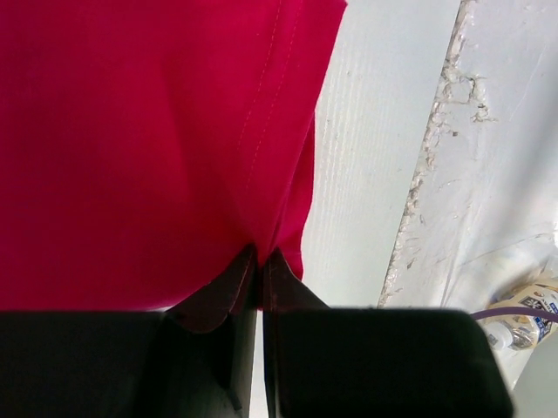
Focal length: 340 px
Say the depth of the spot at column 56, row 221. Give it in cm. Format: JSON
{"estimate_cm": 13.0}
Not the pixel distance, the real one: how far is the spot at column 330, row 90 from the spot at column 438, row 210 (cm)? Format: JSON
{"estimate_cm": 15.9}
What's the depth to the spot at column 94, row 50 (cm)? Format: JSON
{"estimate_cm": 11.2}
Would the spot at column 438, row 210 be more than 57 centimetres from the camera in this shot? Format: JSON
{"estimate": false}
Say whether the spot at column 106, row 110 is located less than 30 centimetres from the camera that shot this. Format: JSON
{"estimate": true}
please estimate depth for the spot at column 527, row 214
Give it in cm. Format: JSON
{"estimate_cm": 39.3}
